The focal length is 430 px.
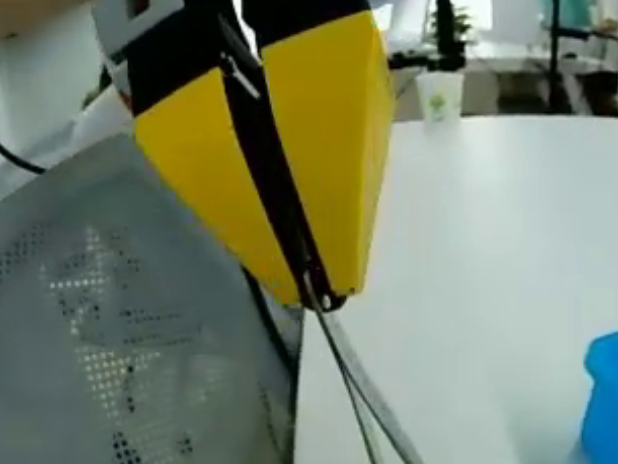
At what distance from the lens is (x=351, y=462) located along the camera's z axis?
164 millimetres

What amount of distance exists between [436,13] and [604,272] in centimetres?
71.6

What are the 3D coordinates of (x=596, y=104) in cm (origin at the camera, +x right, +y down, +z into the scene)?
(153.1, -81.3, 195.8)

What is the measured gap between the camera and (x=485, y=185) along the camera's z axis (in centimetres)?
39.4

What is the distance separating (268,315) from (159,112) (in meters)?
0.173

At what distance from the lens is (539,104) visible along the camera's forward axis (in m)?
2.213

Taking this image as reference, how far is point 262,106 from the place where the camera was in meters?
0.081

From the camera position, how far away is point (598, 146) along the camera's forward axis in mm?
471

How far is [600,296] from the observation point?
0.715 feet

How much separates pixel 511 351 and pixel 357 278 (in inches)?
6.78

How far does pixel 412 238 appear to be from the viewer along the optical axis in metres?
0.326

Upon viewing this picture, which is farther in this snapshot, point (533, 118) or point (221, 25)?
point (533, 118)

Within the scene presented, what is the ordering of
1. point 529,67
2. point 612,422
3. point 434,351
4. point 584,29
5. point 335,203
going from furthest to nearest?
point 529,67 → point 584,29 → point 434,351 → point 612,422 → point 335,203

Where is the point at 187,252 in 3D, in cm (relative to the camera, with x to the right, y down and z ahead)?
(-6.1, 0.8, 21.1)

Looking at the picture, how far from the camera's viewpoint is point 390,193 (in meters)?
0.414

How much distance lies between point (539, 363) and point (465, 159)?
329 millimetres

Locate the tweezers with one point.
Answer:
(377, 420)

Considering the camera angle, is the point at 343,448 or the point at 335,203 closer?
the point at 335,203
